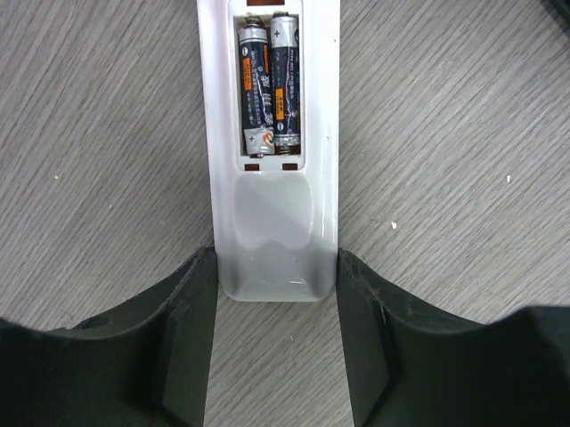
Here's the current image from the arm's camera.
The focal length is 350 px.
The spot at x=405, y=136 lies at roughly 139mm from the camera.
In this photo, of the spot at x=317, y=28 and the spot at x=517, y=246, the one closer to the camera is the spot at x=317, y=28.
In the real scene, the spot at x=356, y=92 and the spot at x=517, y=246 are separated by 95mm, point to point.
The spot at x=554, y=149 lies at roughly 138mm from the camera.
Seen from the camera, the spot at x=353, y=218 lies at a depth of 148mm.
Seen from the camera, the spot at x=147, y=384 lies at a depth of 69mm.
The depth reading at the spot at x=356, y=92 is 136mm.
